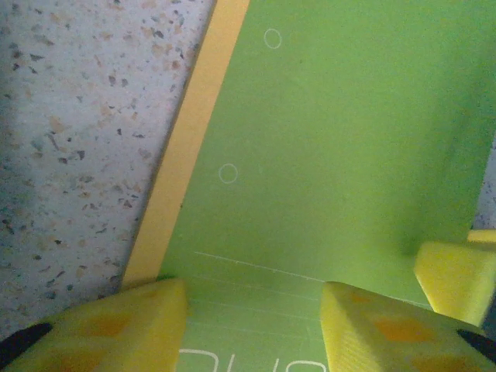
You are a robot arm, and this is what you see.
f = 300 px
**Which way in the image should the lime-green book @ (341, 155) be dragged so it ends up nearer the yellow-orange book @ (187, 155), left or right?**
left

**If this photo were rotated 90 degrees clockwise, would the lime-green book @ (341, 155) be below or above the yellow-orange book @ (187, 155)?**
below

